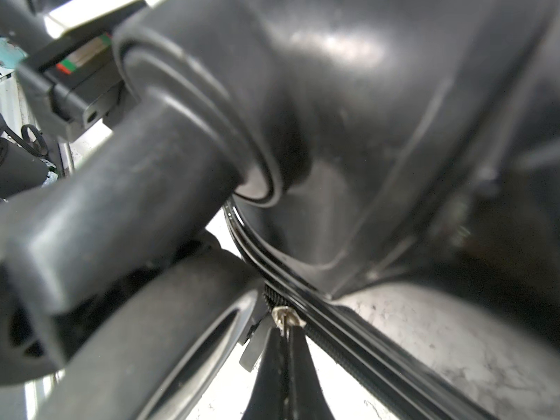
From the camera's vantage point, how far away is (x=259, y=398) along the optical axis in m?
0.063

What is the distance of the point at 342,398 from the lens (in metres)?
0.213

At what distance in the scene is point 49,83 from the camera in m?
0.102

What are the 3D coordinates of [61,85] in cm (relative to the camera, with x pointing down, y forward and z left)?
(-5.2, 10.4, 9.8)

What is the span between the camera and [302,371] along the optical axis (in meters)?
0.072

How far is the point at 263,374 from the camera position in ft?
0.234

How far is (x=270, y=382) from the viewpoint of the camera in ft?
0.223

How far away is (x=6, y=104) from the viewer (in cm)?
44.0

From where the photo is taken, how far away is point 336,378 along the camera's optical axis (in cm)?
21.8

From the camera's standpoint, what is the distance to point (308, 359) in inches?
3.03
